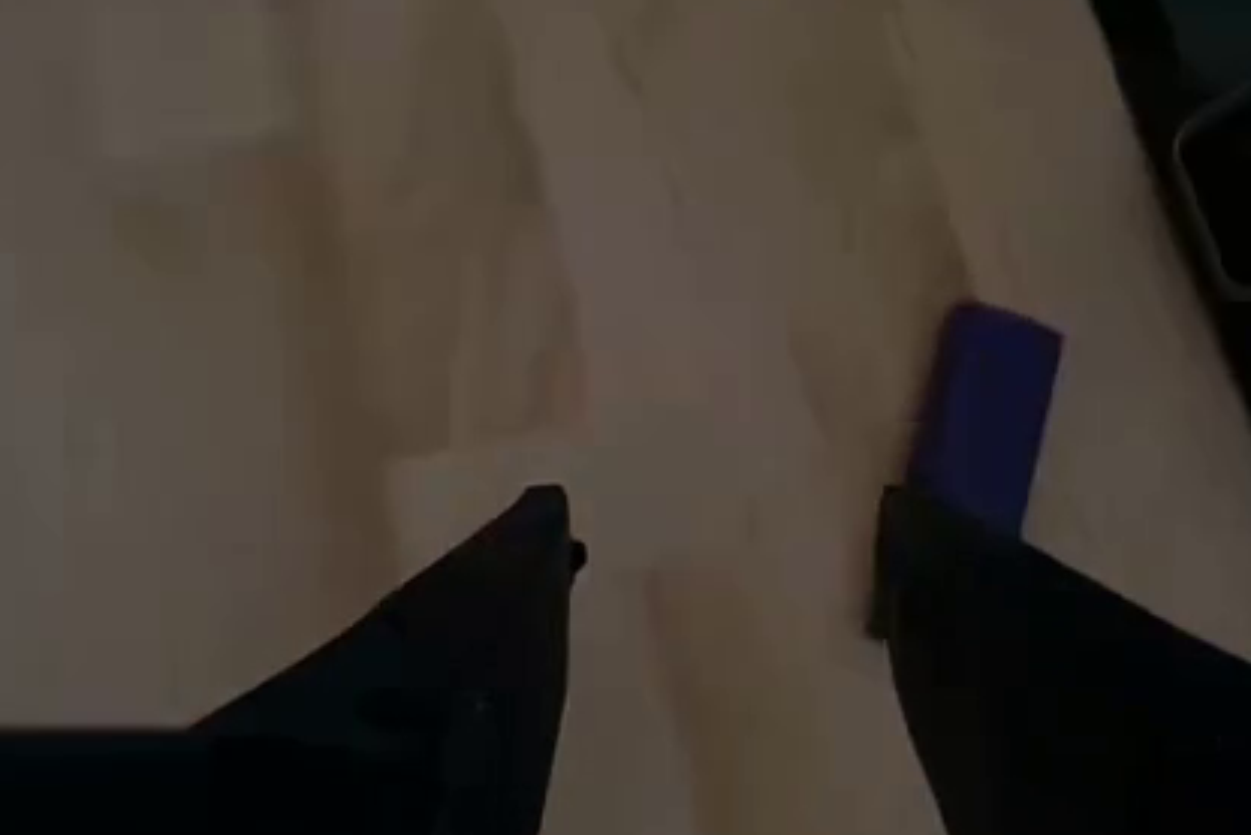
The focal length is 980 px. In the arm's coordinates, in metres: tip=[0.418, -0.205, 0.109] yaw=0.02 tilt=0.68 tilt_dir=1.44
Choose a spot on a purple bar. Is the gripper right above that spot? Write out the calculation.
Purple bar: at (999, 417)
Going straight down, the gripper lands at: (640, 612)
Gap right in the image ≈ 0.076 m
Gap up in the image ≈ 0.040 m
Image right, in the arm's axes = (cos(yaw), sin(yaw)) = (cos(0.02), sin(0.02)) = (1.000, 0.020)
Image up, in the arm's axes = (-sin(yaw), cos(yaw)) = (-0.020, 1.000)
Move = gap right × image right + gap up × image up = 0.076 × (1.000, 0.020) + 0.040 × (-0.020, 1.000) = (0.075, 0.042) m
New position = tip + move = (0.418, -0.205) + (0.075, 0.042) = (0.493, -0.163) m
Distance to move = √(0.075² + 0.042²) = 0.086 m
Lined up (within 0.02 m)? 0.086 ≥ 0.02, so no
